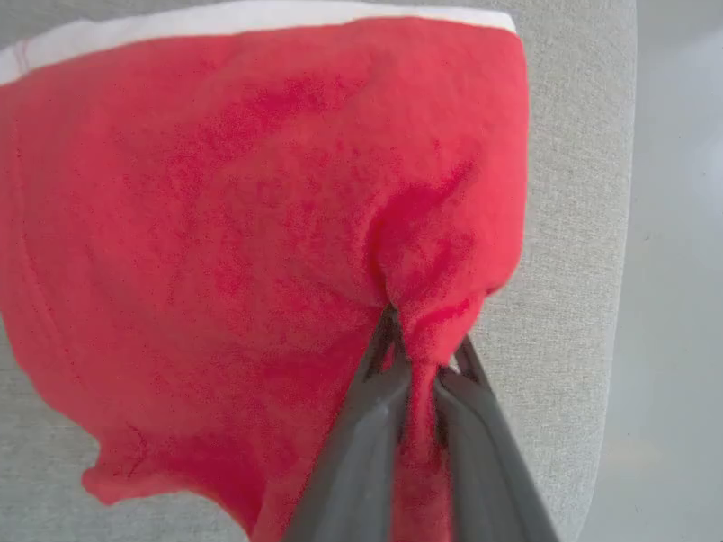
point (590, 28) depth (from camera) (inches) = 9.9
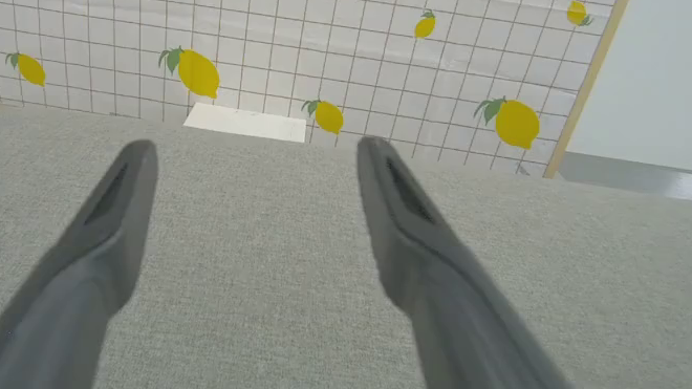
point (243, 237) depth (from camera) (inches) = 13.0
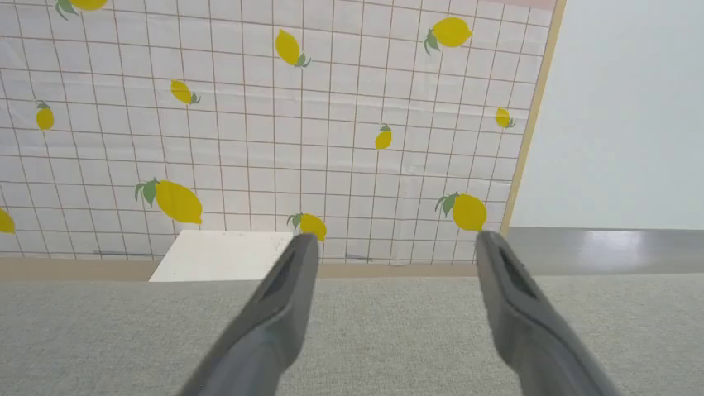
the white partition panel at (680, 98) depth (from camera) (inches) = 39.0
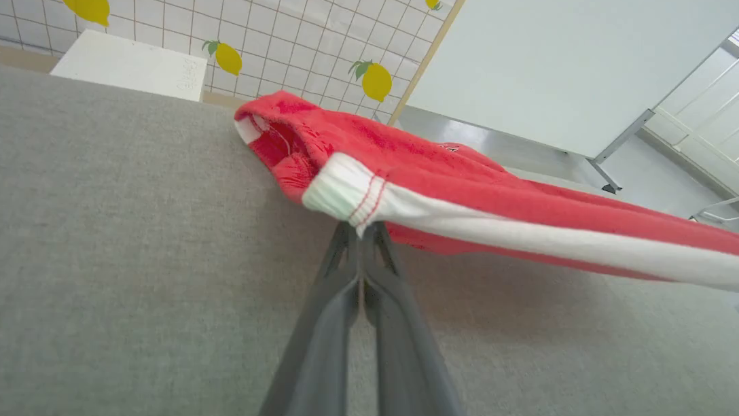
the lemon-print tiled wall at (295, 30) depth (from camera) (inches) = 26.2
